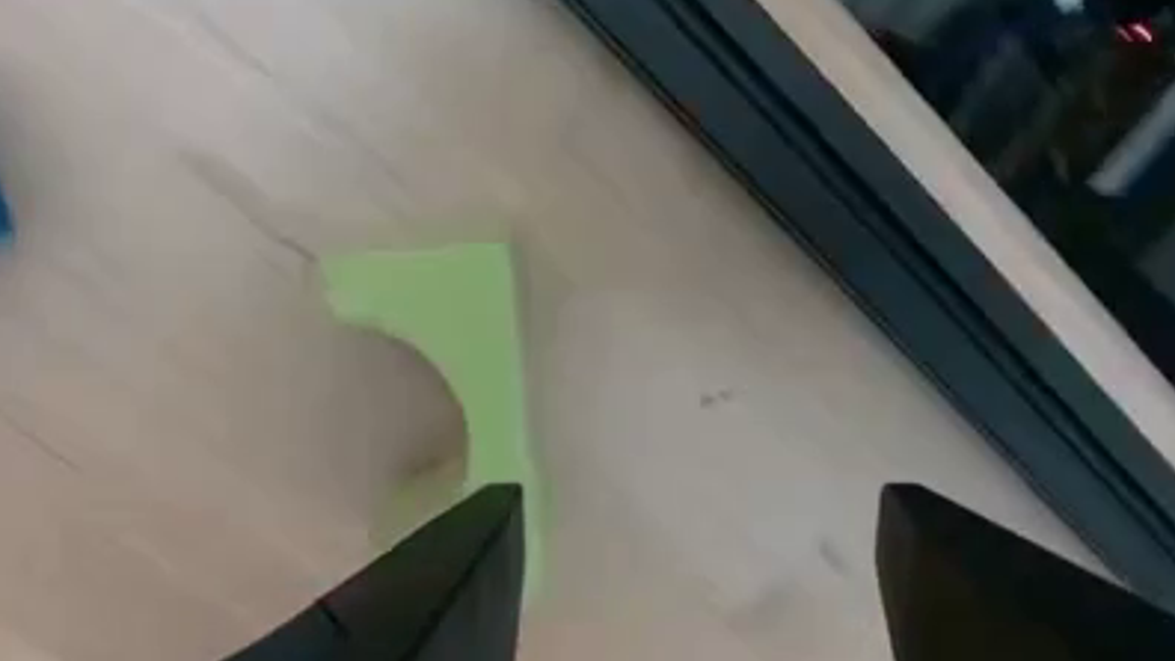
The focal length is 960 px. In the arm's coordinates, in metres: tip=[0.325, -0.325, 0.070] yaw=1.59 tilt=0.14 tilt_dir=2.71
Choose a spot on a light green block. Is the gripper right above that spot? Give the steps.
Light green block: pixel (431, 294)
Where the gripper would land: (644, 365)
Error right in the image ≈ -0.035 m
Error up in the image ≈ 0.019 m
Image right, in the arm's axes = (cos(yaw), sin(yaw)) = (cos(1.59), sin(1.59)) = (-0.019, 1.000)
Image up, in the arm's axes = (-sin(yaw), cos(yaw)) = (-1.000, -0.019)
Move = error right * image right + error up * image up = -0.035 * (-0.019, 1.000) + 0.019 * (-1.000, -0.019) = (-0.018, -0.035) m
New position = tip + move = (0.325, -0.325) + (-0.018, -0.035) = (0.307, -0.360) m
Length of the move = sqrt((-0.018)^2 + (-0.035)^2) = 0.039 m
Lined up (within 0.02 m)? 0.039 >= 0.02, so no
